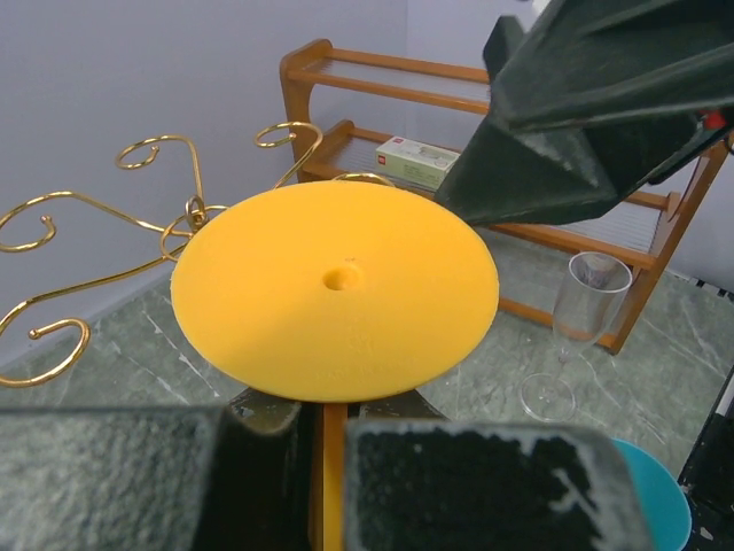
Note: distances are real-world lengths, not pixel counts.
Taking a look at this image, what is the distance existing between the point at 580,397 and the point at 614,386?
48 mm

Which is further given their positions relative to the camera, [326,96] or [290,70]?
[326,96]

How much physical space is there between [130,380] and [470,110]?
53.9 cm

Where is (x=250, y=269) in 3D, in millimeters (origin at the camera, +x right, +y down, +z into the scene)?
(-26, -2, 102)

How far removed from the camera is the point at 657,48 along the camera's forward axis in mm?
115

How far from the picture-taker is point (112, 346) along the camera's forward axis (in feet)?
2.081

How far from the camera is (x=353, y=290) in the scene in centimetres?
9.8

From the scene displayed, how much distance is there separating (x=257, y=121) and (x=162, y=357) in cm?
40.2

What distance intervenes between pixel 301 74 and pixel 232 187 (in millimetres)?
277

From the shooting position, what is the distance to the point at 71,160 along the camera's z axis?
572 mm

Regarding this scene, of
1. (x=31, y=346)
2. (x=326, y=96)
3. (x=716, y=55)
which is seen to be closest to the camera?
(x=716, y=55)

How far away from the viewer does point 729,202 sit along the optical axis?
62.6 cm

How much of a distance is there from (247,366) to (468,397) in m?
0.505

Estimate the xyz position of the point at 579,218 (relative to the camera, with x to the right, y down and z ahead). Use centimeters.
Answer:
(8.7, -2.4, 18.1)

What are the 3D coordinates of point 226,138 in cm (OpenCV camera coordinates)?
(-22.3, -22.4, 71.5)

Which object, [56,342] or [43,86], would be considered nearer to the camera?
[43,86]

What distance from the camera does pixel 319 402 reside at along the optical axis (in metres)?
0.080

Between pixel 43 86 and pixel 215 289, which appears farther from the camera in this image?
pixel 43 86

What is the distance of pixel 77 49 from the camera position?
1.710 feet

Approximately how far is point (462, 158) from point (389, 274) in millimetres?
77

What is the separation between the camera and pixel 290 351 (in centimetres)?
8.4

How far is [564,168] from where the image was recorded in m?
0.169

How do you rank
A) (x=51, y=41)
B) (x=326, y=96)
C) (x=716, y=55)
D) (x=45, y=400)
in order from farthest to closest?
(x=326, y=96)
(x=45, y=400)
(x=51, y=41)
(x=716, y=55)
